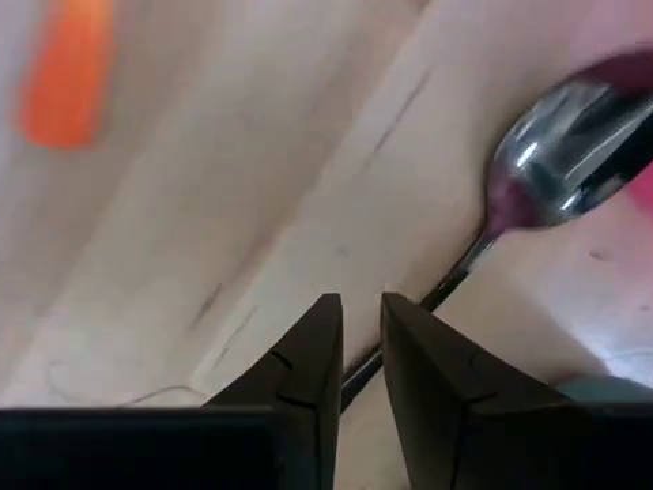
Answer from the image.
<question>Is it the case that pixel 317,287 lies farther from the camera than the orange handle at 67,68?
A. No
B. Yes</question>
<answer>B. Yes</answer>
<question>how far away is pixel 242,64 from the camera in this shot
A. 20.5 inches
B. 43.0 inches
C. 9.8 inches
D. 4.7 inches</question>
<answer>D. 4.7 inches</answer>
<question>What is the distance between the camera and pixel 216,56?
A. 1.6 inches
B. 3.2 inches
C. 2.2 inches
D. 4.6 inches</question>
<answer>D. 4.6 inches</answer>
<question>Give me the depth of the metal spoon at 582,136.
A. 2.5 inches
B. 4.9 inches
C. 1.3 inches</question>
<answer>B. 4.9 inches</answer>
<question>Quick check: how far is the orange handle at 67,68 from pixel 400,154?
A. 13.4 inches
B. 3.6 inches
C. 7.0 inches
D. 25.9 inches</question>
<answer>B. 3.6 inches</answer>
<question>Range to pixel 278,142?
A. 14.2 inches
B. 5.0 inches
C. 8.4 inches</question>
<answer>B. 5.0 inches</answer>
